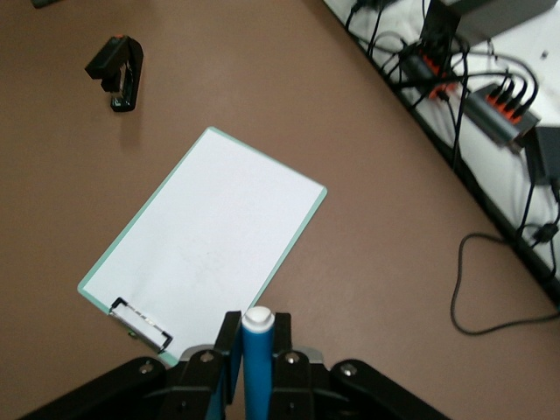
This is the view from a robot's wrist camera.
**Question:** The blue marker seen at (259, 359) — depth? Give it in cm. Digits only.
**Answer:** 15.8

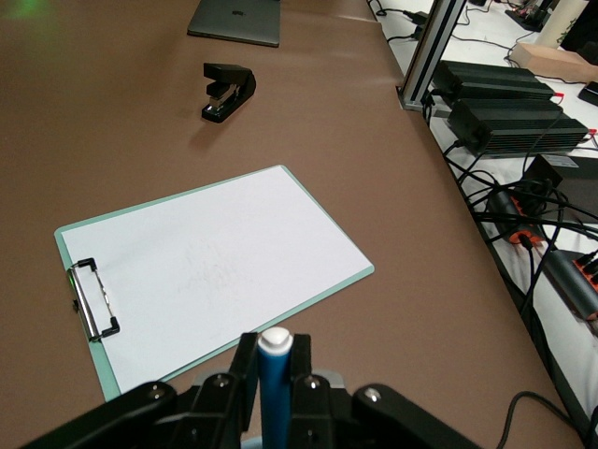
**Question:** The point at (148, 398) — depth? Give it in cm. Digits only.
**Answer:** 10.7

